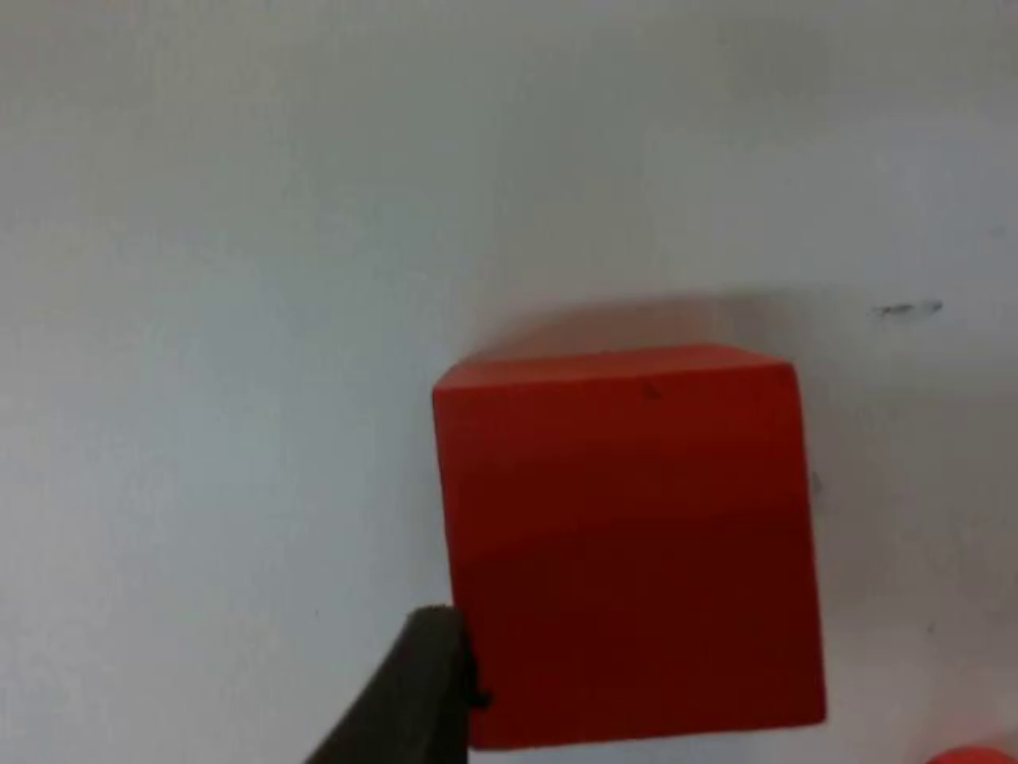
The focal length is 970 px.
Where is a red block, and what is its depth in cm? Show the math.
Location: (627, 492)
Endpoints: (451, 558), (811, 530)
Apparent size = sqrt((811 - 451)^2 + (558 - 530)^2) = 361 px
Actual size ≈ 4.6 cm
Distance from the camera = focal length * actual size / apparent size = 970 * 4.6 / 361 = 12.4 cm
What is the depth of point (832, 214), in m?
0.18
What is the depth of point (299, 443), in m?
0.18
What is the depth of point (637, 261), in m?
0.18
